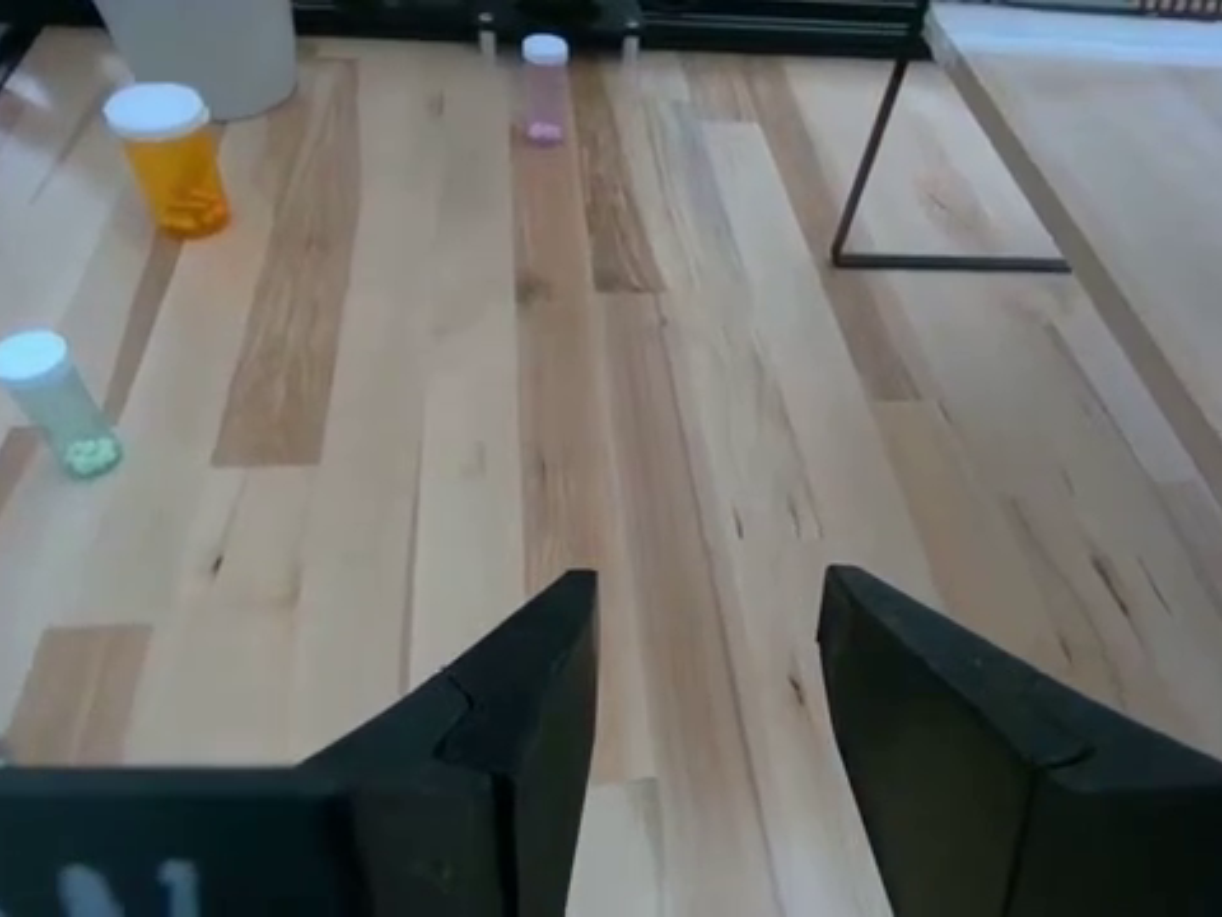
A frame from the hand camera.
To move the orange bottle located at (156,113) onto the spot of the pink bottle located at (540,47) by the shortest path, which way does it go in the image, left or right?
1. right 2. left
1. right
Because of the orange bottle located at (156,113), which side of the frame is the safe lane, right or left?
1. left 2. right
2. right
